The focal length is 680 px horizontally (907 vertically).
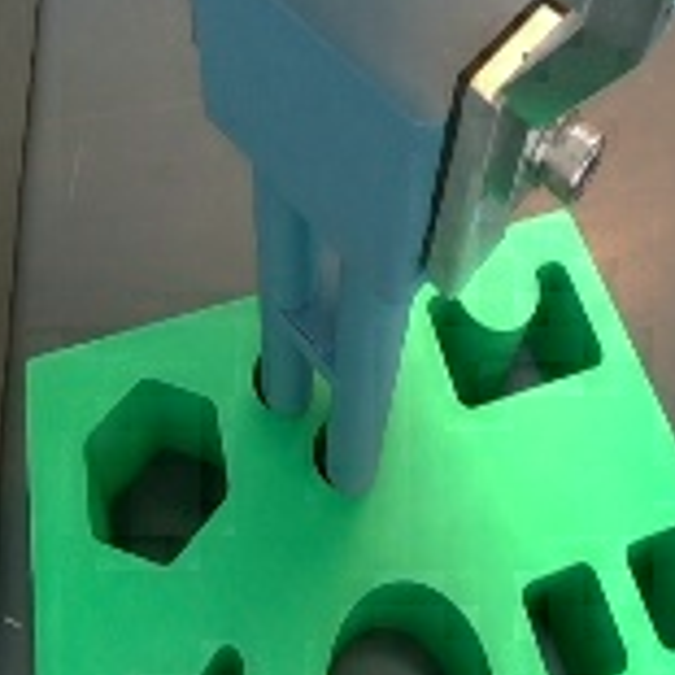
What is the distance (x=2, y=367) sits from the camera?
0.973 feet

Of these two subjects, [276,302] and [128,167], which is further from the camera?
[128,167]

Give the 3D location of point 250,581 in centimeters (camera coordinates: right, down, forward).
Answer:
(-2.9, 6.0, 23.0)

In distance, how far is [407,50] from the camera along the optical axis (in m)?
0.126

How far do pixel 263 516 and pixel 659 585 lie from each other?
0.496 feet

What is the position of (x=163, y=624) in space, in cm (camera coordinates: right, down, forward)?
(-5.6, 6.9, 22.2)

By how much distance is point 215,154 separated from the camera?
0.362 meters

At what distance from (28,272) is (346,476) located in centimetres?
18.9

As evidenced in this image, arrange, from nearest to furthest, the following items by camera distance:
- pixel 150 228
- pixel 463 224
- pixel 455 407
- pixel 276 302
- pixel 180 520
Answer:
1. pixel 463 224
2. pixel 276 302
3. pixel 455 407
4. pixel 180 520
5. pixel 150 228

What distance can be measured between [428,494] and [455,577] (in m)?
0.022

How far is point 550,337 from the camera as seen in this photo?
31.0 cm

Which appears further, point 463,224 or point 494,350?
point 494,350

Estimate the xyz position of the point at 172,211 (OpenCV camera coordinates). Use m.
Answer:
(-0.085, -0.049, 0.345)

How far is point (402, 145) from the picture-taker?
128 millimetres

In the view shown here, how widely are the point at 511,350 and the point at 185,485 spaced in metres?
0.142

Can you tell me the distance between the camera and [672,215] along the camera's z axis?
1.215ft

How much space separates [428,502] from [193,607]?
8.4 cm

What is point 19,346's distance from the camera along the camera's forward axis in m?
0.309

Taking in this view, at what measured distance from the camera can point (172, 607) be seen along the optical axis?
22.5 centimetres

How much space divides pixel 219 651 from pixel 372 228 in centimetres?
12.8

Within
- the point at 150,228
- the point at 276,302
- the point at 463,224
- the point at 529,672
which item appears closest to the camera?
the point at 463,224

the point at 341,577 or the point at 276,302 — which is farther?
the point at 341,577

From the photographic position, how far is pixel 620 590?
24.0 centimetres
